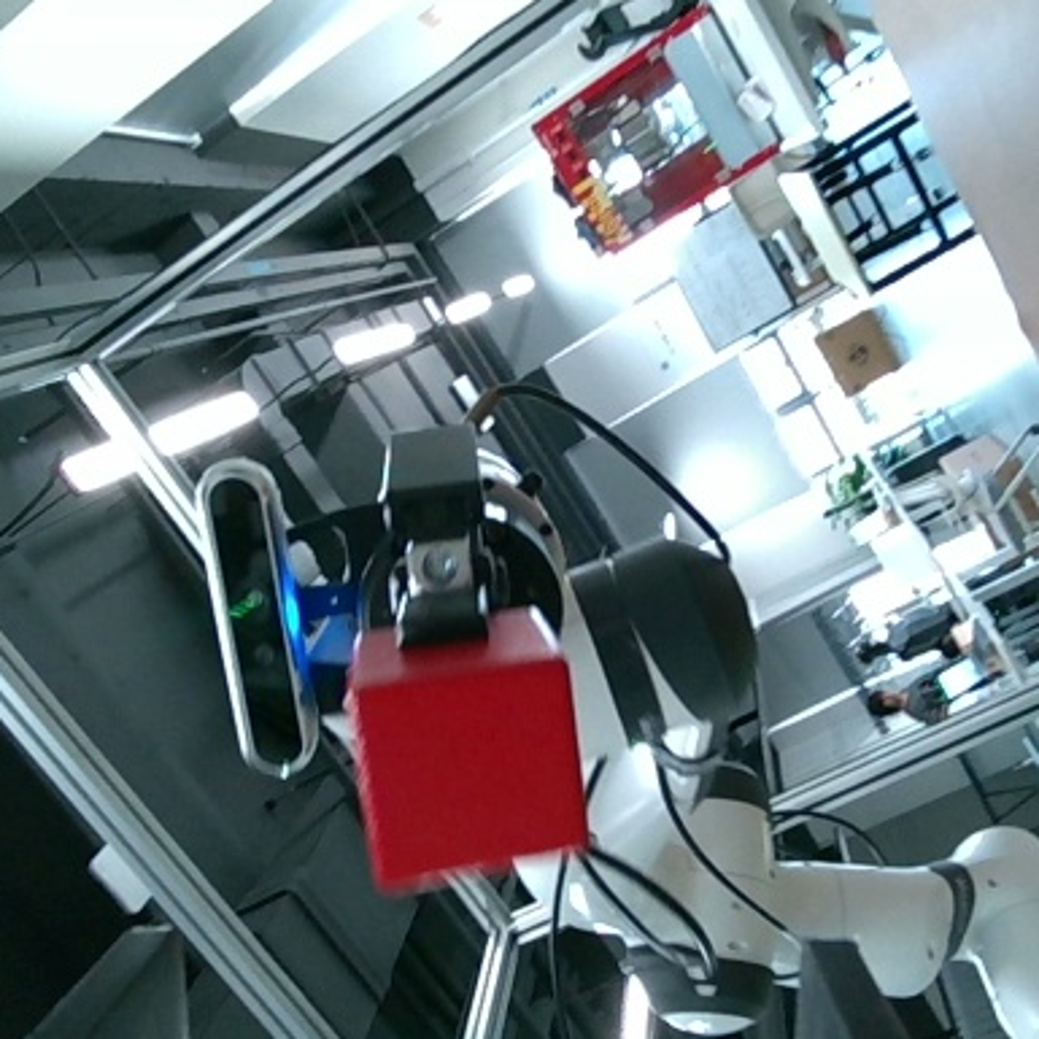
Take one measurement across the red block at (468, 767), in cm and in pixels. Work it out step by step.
Physical size ~ 5.6 cm
Opposite edges: (450, 643), (484, 870)
Apparent size = sqrt((484 - 450)**2 + (870 - 643)**2) = 230 px
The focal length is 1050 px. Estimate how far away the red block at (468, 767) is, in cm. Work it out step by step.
Depth = focal length * physical size / apparent size = 1050 * 5.6 / 230 = 25.6 cm
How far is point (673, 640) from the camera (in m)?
0.515
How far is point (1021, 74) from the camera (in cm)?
94.9
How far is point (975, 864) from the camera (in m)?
0.894
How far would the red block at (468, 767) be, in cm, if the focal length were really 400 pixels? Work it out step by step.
Depth = focal length * physical size / apparent size = 400 * 5.6 / 230 = 9.7 cm
